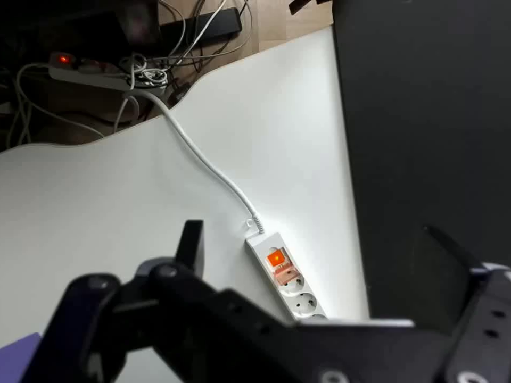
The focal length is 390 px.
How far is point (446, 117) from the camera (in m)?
0.62
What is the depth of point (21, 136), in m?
1.17
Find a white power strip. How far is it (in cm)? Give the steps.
Pixel: (269, 249)
Edges: (273, 286), (300, 269)
Size in pixels = sqrt((300 - 273)^2 + (286 - 269)^2) = 32 px
Physical size ≈ 4.8 cm
Distance = focal length * physical size / size in pixels = 390 * 4.8 / 32 = 58.5 cm
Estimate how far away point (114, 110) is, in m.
1.21
